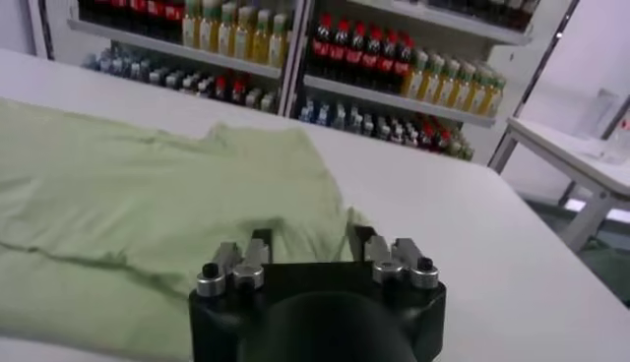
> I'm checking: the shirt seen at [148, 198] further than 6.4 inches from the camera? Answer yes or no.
Yes.
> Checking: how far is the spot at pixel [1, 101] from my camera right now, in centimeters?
Roughly 44.6 centimeters.
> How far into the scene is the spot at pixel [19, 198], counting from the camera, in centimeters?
Maybe 30.0 centimeters.
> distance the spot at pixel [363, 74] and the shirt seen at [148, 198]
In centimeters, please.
That's roughly 123.9 centimeters.
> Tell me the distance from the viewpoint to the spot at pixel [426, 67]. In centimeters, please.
The spot at pixel [426, 67] sits about 139.1 centimeters away.
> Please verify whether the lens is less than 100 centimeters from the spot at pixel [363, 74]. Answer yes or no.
No.
